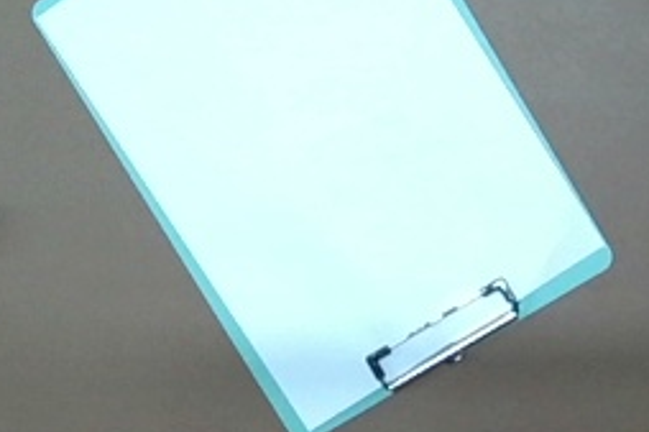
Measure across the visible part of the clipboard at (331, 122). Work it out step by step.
Actual size ≈ 22.1 cm
Edge pixels: (162, 227), (480, 32)
Apparent size = √((480 − 162)² + (227 − 32)²) = 373 px
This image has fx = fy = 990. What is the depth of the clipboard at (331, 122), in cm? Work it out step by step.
Distance from the camera = focal length × actual size ÷ apparent size = 990 × 22.1 ÷ 373 = 58.7 cm
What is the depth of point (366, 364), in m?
0.597
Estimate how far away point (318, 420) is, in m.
0.602
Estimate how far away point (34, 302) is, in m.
0.607
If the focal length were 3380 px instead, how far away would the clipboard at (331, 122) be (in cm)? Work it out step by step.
Distance from the camera = focal length × actual size ÷ apparent size = 3380 × 22.1 ÷ 373 = 200.3 cm
